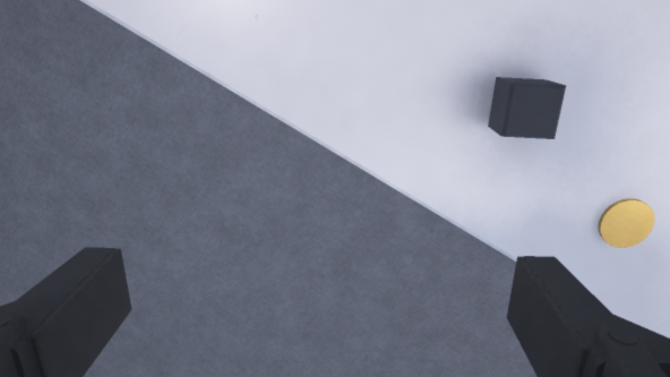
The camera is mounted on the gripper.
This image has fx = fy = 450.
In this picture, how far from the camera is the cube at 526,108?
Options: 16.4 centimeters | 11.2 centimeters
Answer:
16.4 centimeters
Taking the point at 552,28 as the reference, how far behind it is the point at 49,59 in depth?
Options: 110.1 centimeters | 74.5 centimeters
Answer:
74.5 centimeters
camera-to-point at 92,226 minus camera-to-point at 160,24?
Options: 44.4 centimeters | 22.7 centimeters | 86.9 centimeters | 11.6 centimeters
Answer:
86.9 centimeters
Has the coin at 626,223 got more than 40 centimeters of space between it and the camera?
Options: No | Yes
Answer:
No
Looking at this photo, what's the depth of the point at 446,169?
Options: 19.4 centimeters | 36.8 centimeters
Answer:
19.4 centimeters
